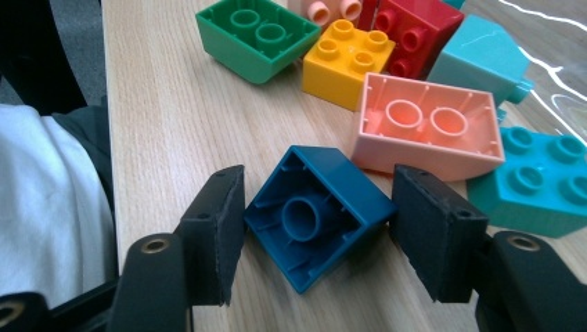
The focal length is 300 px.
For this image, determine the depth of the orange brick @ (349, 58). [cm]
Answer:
The orange brick @ (349, 58) appears at a camera distance of 13 cm.
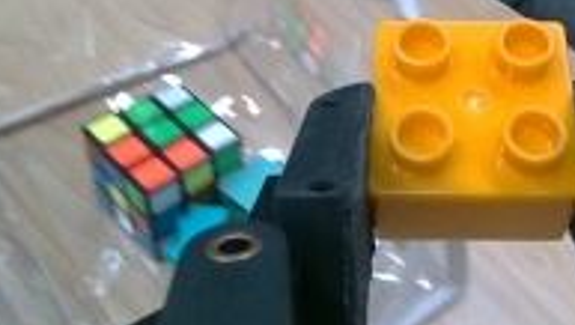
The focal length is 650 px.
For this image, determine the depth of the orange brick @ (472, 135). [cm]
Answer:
The orange brick @ (472, 135) appears at a camera distance of 9 cm.
